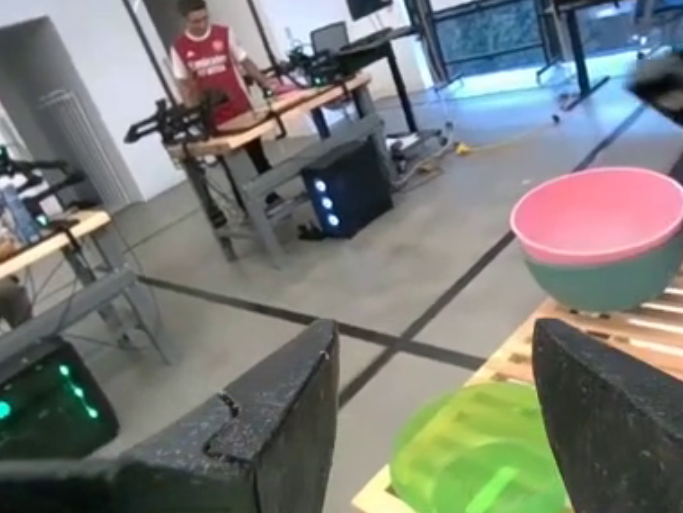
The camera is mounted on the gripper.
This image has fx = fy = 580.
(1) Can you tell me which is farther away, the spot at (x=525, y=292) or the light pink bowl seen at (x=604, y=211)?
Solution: spot at (x=525, y=292)
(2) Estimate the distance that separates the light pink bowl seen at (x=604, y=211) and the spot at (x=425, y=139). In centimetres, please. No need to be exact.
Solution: 436
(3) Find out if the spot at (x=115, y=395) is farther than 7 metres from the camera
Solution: no
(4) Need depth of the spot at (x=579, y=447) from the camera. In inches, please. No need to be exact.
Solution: 3
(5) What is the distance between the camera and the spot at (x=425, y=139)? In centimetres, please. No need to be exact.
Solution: 478
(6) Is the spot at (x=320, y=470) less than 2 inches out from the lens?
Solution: no
